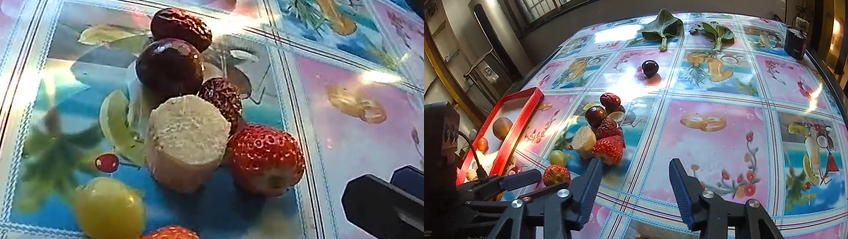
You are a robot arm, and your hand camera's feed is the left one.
the banana chunk at (184, 144) width, estimated (inches) ... 1
